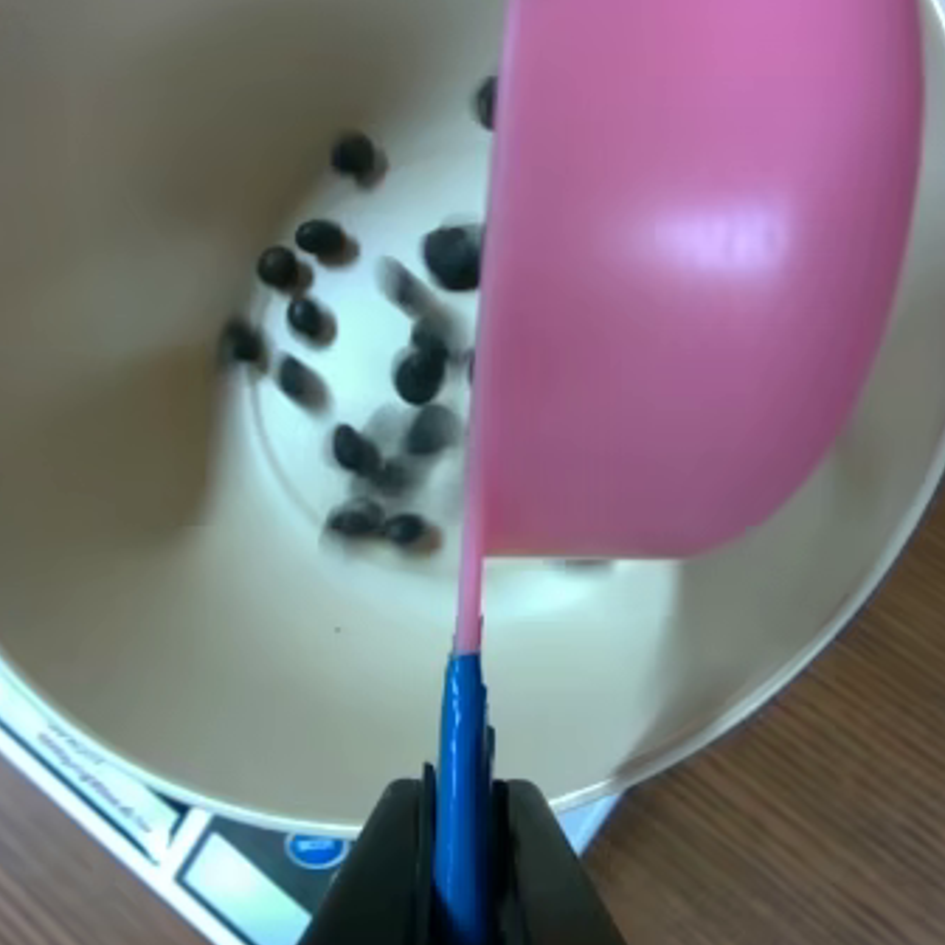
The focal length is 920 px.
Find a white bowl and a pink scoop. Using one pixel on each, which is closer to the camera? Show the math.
White bowl: at (122, 487), depth ≈ 18.2 cm
Pink scoop: at (710, 102), depth ≈ 7.8 cm
Comparison: 7.8 < 18.2
Answer: pink scoop
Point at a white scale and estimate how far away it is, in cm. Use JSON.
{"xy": [240, 876], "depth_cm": 21.3}
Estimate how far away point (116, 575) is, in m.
0.169
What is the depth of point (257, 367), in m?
0.204
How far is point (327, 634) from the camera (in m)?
0.182
